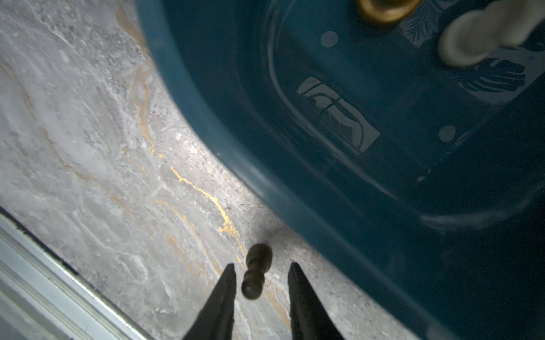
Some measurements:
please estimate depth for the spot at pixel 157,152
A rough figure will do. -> From the lens, the spot at pixel 157,152 is about 111 millimetres away.
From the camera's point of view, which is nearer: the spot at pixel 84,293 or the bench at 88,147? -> In the depth comparison of the spot at pixel 84,293 and the bench at 88,147, the closer one is the bench at 88,147.
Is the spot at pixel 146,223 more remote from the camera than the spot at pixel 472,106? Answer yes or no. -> yes
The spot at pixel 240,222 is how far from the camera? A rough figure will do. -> In this image, the depth of the spot at pixel 240,222 is roughly 113 millimetres.
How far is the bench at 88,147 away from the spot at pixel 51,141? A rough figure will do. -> Straight-line distance, the bench at 88,147 to the spot at pixel 51,141: 27 millimetres.
